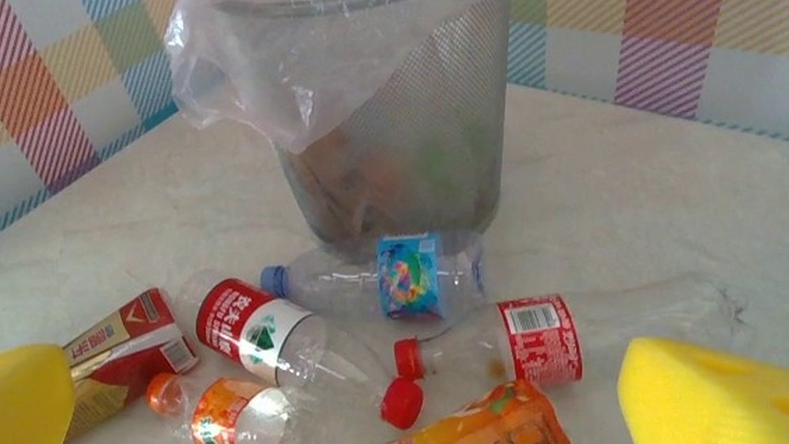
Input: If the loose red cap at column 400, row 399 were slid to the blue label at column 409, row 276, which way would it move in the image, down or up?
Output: up
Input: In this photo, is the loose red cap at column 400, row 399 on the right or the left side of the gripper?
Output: right
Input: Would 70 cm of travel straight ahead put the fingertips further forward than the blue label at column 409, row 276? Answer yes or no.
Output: Yes
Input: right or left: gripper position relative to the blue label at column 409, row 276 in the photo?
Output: left
